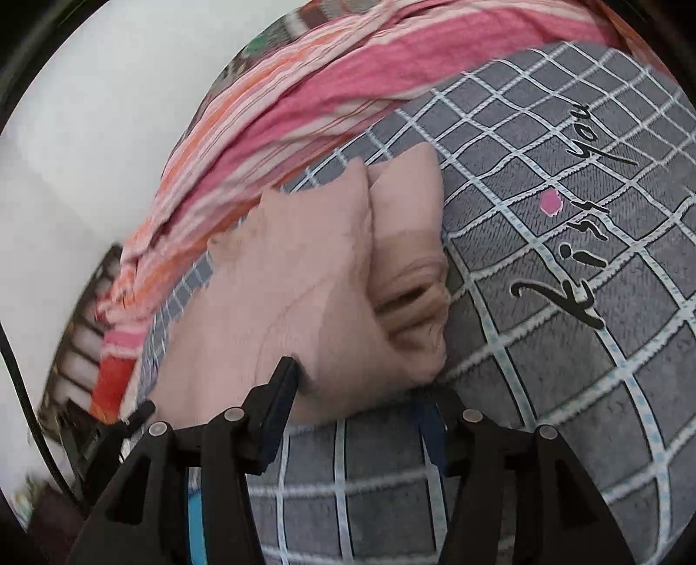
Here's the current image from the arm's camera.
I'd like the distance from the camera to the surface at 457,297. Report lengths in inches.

4.9 in

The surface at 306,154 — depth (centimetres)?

30.9 cm

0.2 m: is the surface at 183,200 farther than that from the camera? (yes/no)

Yes

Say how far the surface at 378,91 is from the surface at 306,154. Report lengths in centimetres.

12.4 cm

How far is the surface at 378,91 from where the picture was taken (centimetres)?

23.3 cm

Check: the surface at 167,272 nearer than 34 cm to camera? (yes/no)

No

